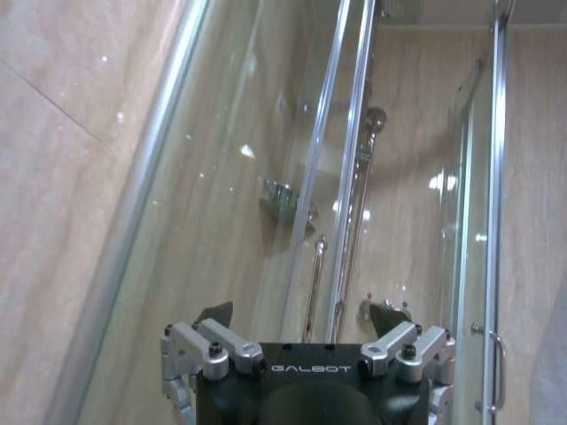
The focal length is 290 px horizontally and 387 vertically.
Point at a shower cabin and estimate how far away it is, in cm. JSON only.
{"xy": [314, 183], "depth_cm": 51.4}
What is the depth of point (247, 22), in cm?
98.2
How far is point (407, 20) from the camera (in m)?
1.455
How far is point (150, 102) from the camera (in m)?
0.635
